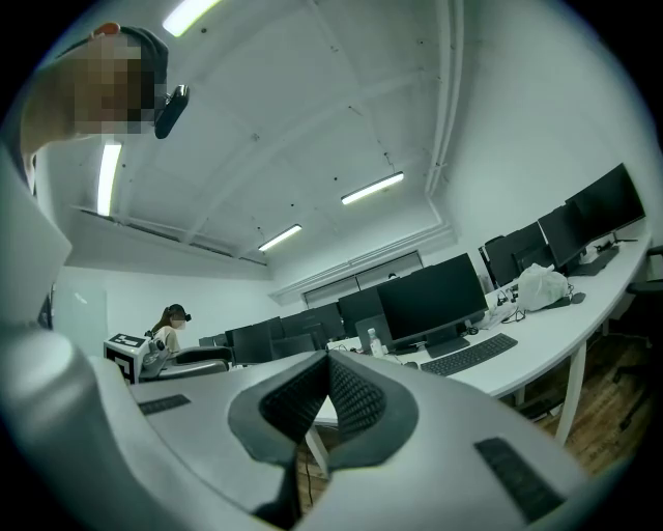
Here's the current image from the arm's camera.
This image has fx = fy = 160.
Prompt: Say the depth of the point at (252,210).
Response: ~2.97 metres

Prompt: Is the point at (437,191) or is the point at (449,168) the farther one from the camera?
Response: the point at (437,191)

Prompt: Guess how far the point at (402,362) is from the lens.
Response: ~0.72 metres

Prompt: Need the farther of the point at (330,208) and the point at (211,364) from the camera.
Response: the point at (330,208)

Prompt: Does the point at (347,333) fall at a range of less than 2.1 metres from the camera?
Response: yep

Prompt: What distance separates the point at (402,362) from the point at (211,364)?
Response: ~0.85 metres

